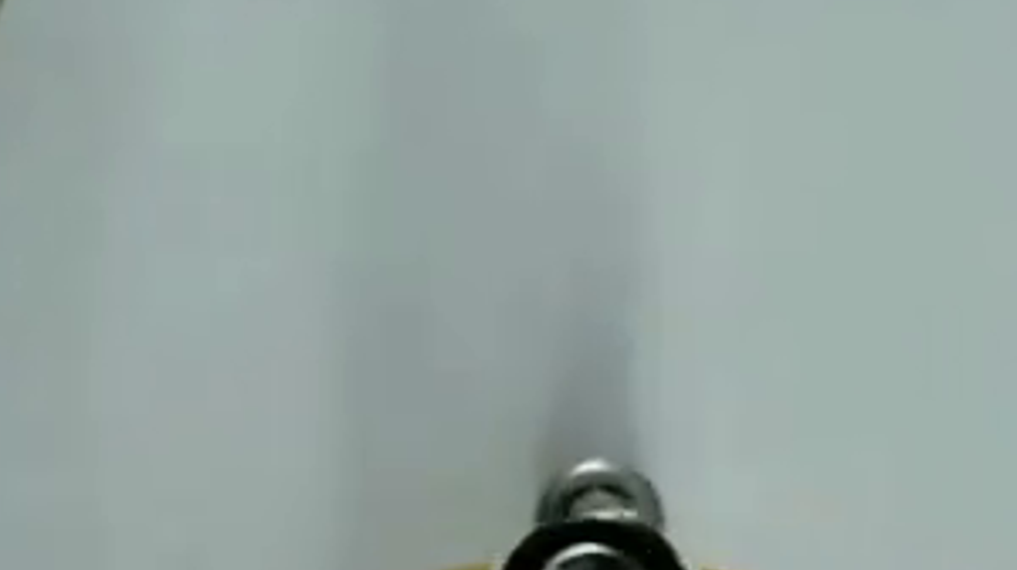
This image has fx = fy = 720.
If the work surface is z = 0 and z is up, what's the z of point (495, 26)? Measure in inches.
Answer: 0.0
